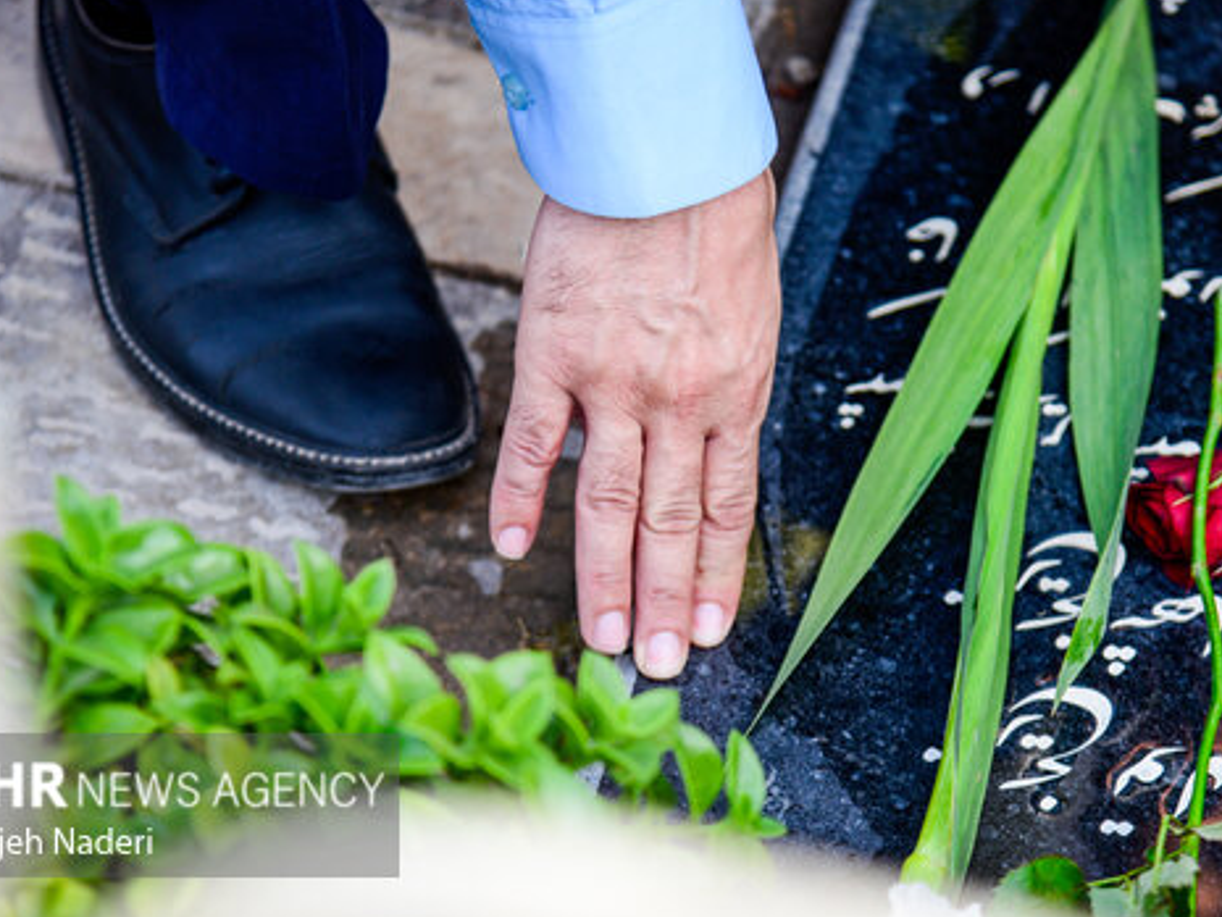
The rose stem near [1207, 605] from the black leather shoe near [253, 285], distance? A rough figure will do.

0.41 m

How far away does the long green leaf blade near [1112, 319] sit from the point where this was shot? A rough figure will do.

0.72 m

depth from camera for the rose stem near [1207, 605]
A rough figure will do.

0.64 m

